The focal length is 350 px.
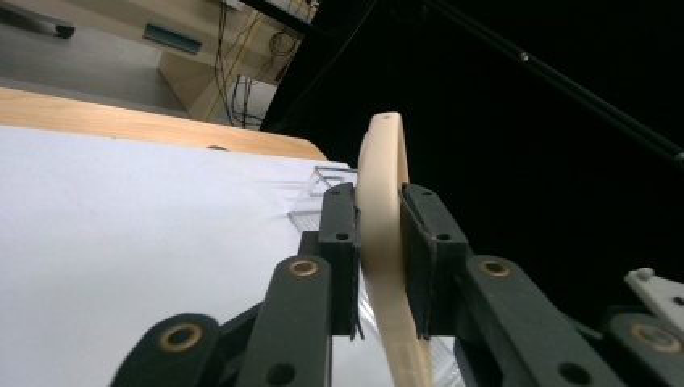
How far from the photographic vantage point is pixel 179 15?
4.227ft

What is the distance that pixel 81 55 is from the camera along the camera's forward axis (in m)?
1.58

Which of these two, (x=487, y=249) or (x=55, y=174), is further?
(x=487, y=249)

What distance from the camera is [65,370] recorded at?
0.632ft

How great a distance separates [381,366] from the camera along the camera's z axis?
0.33m

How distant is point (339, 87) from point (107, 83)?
3.409 ft

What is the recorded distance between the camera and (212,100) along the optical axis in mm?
1657

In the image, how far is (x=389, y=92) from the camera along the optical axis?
51.45 inches

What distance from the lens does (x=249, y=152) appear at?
21.14 inches

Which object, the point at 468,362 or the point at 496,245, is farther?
the point at 496,245

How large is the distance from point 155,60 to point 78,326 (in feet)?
7.00

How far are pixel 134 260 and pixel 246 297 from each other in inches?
3.63

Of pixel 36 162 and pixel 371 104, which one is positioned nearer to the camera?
pixel 36 162

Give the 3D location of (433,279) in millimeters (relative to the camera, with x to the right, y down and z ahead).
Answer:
(20, 19, 77)

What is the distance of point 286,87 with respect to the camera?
4.952ft

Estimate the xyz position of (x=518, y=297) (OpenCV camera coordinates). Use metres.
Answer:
(0.031, 0.018, 0.061)

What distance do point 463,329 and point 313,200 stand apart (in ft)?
1.18

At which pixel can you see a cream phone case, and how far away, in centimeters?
(386, 242), 9.2 centimeters
